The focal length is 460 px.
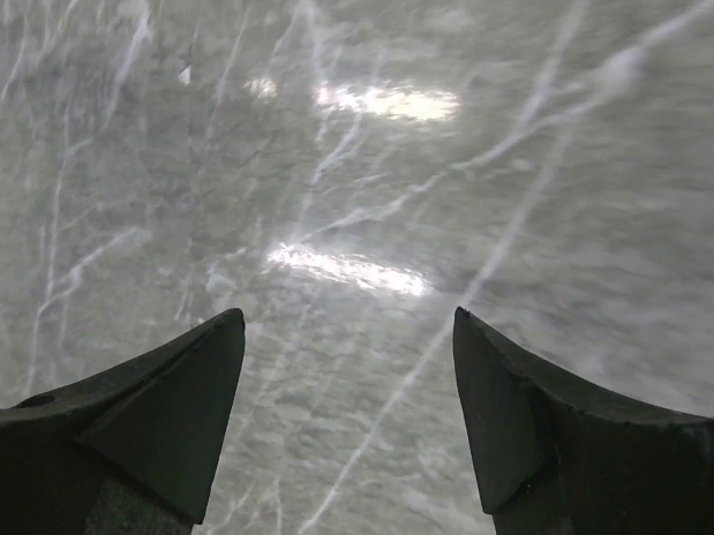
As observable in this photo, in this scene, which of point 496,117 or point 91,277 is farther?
point 91,277

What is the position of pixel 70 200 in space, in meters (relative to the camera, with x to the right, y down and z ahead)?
(-0.213, -0.050, 0.337)

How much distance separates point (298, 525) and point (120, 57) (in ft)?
1.13

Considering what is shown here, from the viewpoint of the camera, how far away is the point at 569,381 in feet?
0.29

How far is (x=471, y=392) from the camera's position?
0.12 m

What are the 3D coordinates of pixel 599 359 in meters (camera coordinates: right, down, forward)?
(0.122, 0.046, 0.225)

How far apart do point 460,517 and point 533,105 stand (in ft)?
0.79

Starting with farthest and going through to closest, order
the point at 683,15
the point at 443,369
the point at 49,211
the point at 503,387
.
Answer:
1. the point at 49,211
2. the point at 443,369
3. the point at 683,15
4. the point at 503,387

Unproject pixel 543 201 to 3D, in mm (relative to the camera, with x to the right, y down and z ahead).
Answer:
(90, -32, 216)

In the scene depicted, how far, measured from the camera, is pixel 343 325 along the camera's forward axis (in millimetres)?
276

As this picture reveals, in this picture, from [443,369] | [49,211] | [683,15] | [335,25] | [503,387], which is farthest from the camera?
[49,211]

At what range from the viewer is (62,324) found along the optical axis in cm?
37.9

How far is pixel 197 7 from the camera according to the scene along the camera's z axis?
25.9cm

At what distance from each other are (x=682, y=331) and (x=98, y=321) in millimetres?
388

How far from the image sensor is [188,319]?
323mm

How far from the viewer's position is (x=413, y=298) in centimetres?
25.4

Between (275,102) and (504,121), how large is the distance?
0.13m

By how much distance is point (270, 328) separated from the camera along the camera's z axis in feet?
0.97

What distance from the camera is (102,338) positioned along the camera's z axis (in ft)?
1.20

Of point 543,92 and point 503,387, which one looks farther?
point 543,92

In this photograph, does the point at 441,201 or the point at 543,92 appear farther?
the point at 441,201

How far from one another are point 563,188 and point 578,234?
0.076 feet

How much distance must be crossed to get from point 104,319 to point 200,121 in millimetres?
185
